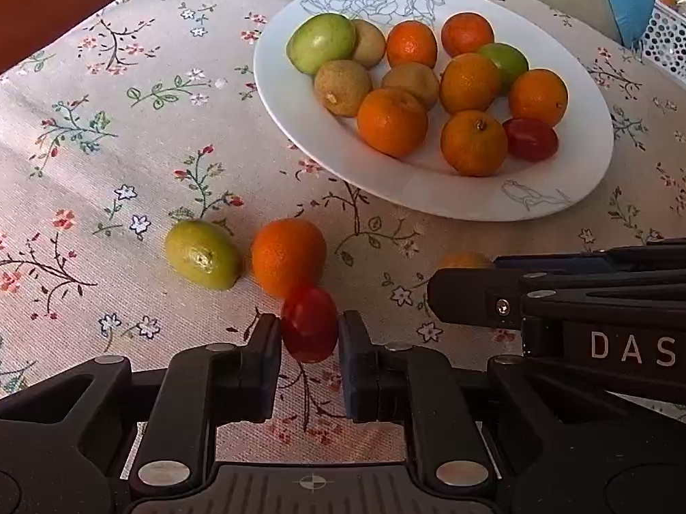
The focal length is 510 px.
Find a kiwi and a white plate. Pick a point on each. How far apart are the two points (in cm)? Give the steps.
Kiwi: at (341, 83), depth ≈ 23.3 cm
White plate: at (421, 182), depth ≈ 21.7 cm
Offset in the image plane ≈ 5.8 cm
Depth offset = 23.3 - 21.7 = 1.6 cm
Total distance = √(offset in the image plane² + depth offset²) = √(5.8² + 1.6²) = 6.0 cm
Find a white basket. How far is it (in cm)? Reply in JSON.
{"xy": [672, 40], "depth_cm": 95.5}
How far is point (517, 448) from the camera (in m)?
0.07
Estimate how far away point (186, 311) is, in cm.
18.2
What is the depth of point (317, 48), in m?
0.24
